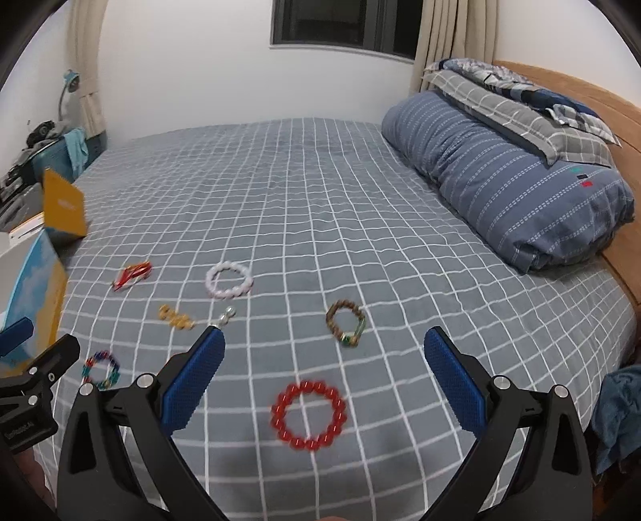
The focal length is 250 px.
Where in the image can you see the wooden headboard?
(580, 95)

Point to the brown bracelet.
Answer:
[346, 327]

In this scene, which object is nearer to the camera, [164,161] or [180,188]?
[180,188]

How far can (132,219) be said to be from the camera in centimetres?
44.2

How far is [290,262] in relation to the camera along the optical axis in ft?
1.174

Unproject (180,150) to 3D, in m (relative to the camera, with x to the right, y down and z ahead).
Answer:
(-0.575, -0.439, 0.783)

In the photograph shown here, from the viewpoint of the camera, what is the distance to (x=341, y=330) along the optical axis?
27.4 cm

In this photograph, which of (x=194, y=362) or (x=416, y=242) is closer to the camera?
(x=194, y=362)

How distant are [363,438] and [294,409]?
0.235 feet

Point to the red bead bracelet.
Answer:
(308, 414)

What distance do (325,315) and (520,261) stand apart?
0.359 metres

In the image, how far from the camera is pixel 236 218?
1.506 ft

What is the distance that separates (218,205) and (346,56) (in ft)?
3.038

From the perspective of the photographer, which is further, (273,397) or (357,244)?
(357,244)

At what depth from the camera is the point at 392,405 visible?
0.680 feet

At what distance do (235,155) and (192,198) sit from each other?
0.329 meters

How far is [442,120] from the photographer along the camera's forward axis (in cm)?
57.7

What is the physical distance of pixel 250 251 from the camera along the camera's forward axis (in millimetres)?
375

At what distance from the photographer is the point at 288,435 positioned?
7.08 inches

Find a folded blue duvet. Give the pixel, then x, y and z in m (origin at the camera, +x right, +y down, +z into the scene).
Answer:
(509, 184), at (0.339, -0.140, 0.347)

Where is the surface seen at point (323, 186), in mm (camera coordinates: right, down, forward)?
(-6, -186, 603)
